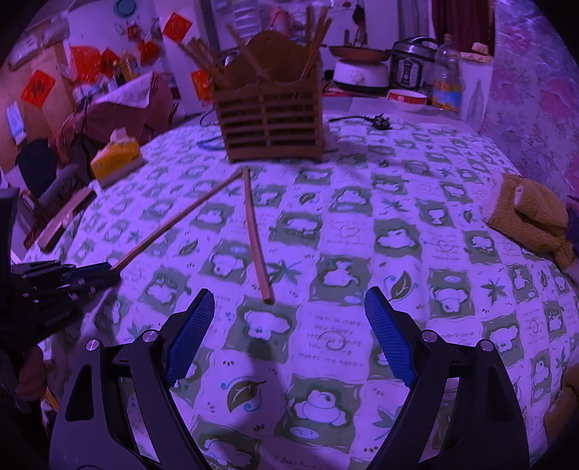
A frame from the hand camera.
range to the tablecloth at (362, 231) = 18.8cm.
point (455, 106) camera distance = 46.5cm.
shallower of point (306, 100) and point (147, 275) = Point (147, 275).
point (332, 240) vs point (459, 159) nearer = Point (332, 240).
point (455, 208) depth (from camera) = 19.6cm.
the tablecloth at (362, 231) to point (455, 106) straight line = 65.5cm.
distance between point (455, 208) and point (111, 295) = 36.9cm.
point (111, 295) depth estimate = 15.8cm.
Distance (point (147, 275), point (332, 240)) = 17.3cm.
